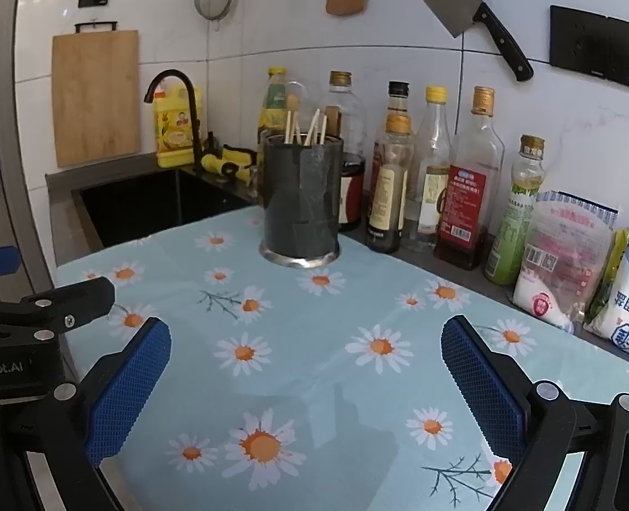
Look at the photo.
For this image, is the wall tiles near x=281, y=20 less than 47 centimeters away from the camera?
Answer:
no
depth check: the spot at x=535, y=327 vs the spot at x=111, y=389, which is farther
Answer:
the spot at x=535, y=327
Relative to the camera, is the spot at x=258, y=449 nearer than the spot at x=147, y=331?
Answer:
no
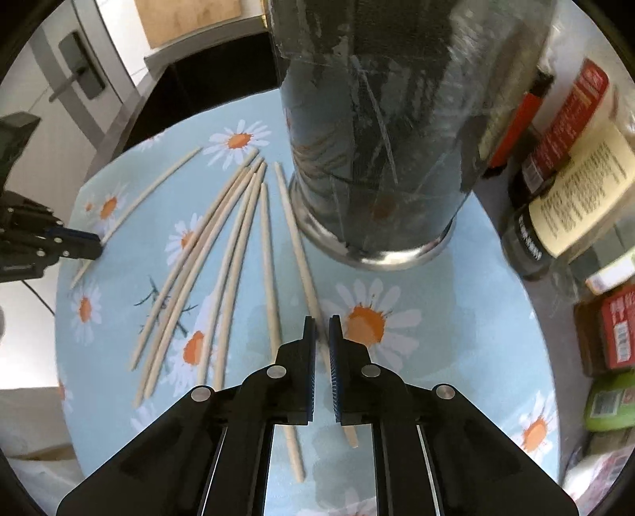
For this image, is the dark holder near x=377, y=139 less than 4.7 centimeters away from the camera?
Answer:
no
depth check: the spot at x=449, y=151 vs the spot at x=515, y=240, which is farther
Answer:
the spot at x=515, y=240
Relative to the camera, is the spot at x=160, y=166 nearer than the spot at x=173, y=341?
Answer:
no
